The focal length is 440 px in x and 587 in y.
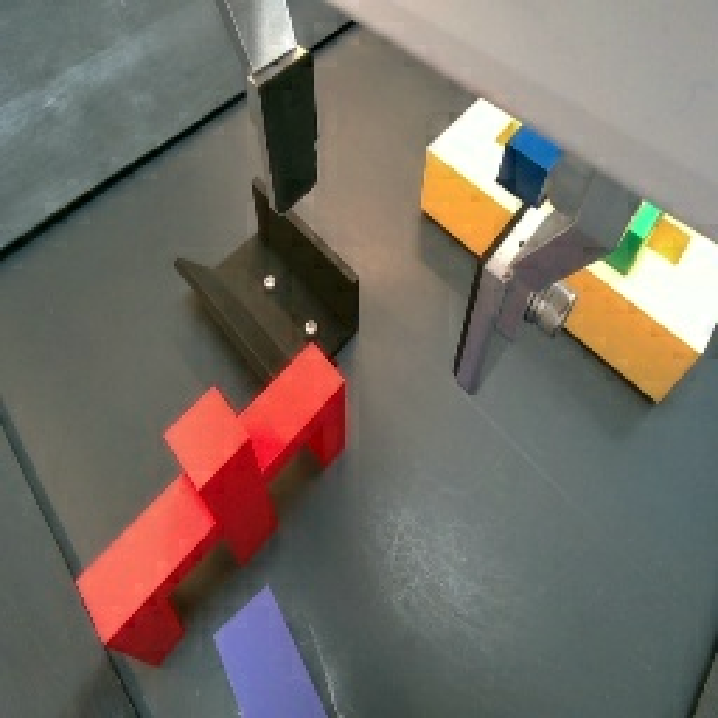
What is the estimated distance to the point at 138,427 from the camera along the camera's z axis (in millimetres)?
323

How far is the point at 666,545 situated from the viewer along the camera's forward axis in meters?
0.285

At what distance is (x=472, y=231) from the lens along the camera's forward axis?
38.1 centimetres

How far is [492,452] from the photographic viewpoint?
314mm

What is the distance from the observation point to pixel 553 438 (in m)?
0.318

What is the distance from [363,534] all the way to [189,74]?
1.325 ft

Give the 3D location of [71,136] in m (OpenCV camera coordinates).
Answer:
(-0.267, -0.160, 0.414)

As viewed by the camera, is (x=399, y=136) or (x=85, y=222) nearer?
(x=85, y=222)

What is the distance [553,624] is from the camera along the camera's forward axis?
26.6 centimetres

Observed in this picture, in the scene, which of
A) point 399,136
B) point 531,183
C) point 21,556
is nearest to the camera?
point 21,556

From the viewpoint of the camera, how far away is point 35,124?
400 millimetres

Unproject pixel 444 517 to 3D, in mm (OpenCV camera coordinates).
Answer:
(63, 80, 294)

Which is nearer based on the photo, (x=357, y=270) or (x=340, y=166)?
(x=357, y=270)

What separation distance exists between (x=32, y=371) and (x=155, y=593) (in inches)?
8.62

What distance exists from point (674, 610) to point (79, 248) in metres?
0.508

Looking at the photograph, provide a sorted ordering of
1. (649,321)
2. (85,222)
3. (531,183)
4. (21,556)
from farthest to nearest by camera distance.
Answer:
1. (85,222)
2. (531,183)
3. (649,321)
4. (21,556)

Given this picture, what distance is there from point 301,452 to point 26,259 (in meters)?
0.297

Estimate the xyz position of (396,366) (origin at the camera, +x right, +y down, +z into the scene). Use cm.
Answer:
(3.6, 0.4, 34.5)

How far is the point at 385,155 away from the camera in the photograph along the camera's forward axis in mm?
454

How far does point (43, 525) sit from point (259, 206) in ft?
0.768

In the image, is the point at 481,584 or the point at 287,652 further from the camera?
the point at 481,584

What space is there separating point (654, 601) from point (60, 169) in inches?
21.47

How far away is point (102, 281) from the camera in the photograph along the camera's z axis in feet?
1.257
